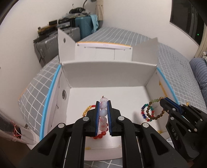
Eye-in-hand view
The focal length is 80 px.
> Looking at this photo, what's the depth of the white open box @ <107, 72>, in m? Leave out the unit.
0.251
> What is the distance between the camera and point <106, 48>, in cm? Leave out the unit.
41.7
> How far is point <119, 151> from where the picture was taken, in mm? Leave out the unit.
164
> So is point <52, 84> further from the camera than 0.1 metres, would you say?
Yep.
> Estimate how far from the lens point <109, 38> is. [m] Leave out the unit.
0.741
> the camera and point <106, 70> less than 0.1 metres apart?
Nope.
